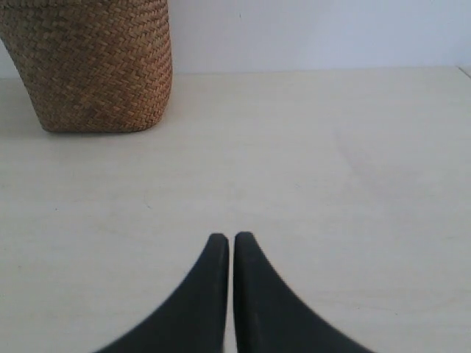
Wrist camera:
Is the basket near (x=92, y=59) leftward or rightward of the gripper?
left
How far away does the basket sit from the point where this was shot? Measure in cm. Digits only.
43.1
